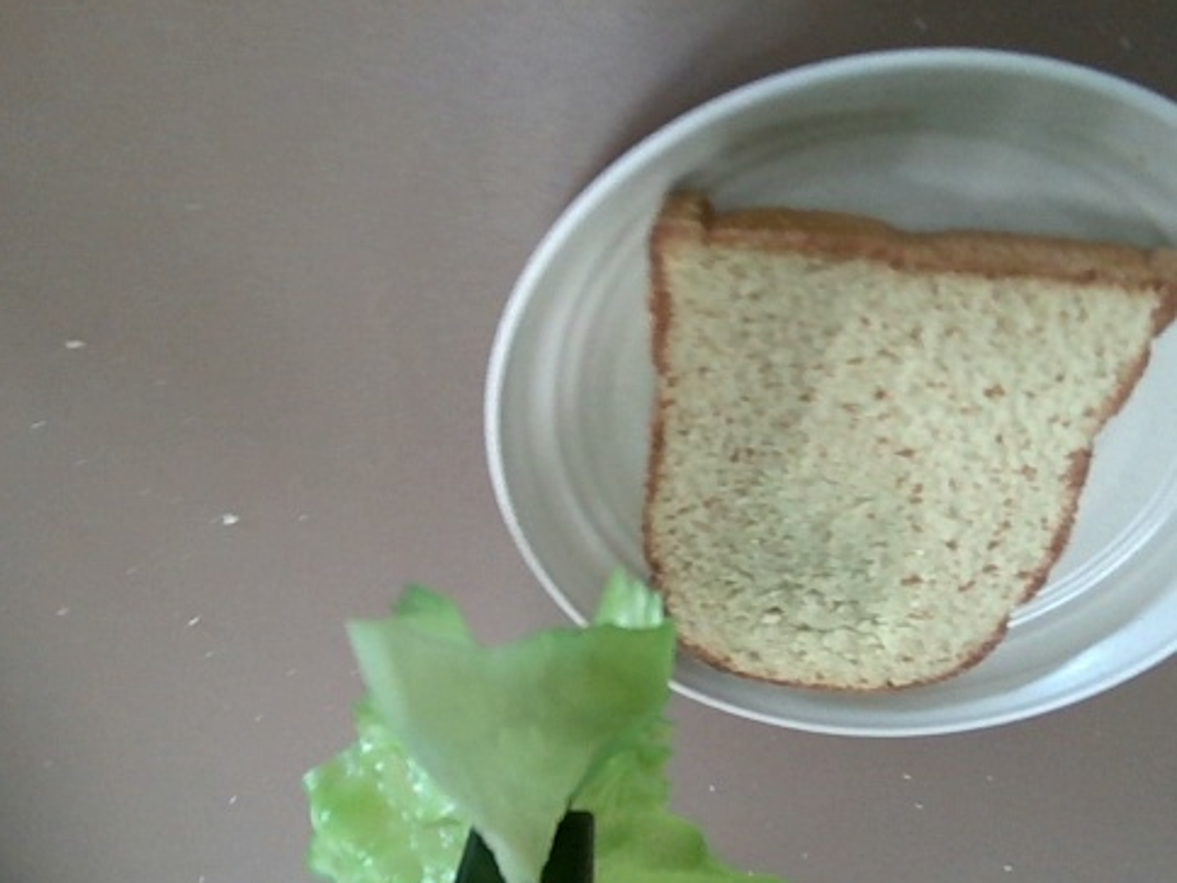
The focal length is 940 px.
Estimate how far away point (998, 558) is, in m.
0.250
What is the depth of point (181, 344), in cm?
27.8
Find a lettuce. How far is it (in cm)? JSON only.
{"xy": [492, 740], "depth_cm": 17.6}
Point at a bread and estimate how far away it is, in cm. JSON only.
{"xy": [888, 400], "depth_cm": 22.4}
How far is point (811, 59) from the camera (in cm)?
20.0
